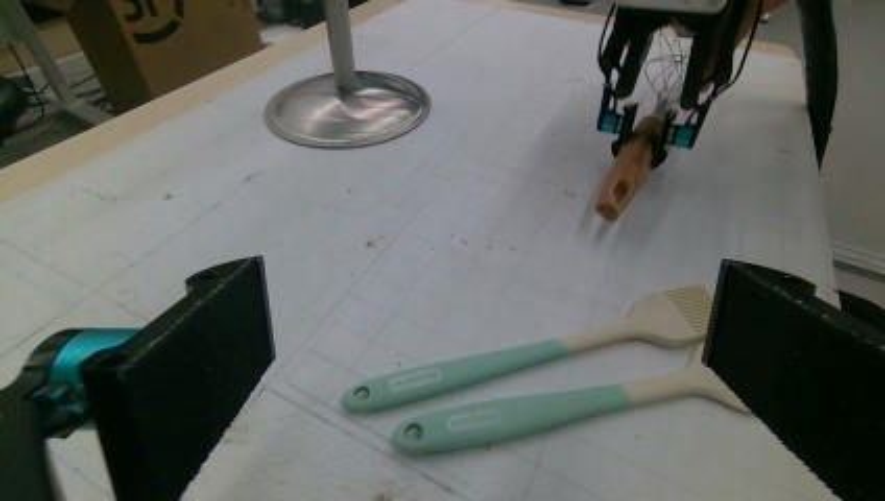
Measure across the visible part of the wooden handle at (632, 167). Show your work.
Actual span ≈ 2.4 cm
Edges: (615, 159), (645, 174)
Span in the image = √((645 − 615)² + (174 − 159)²) = 34 px
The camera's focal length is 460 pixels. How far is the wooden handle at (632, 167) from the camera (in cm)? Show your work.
Distance = focal length × actual span / span in the image = 460 × 2.4 / 34 = 32.5 cm
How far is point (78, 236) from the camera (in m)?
0.28
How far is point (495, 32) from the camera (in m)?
0.56
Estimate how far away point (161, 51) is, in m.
1.39
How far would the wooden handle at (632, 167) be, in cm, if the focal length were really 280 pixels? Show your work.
Distance = focal length × actual span / span in the image = 280 × 2.4 / 34 = 19.8 cm
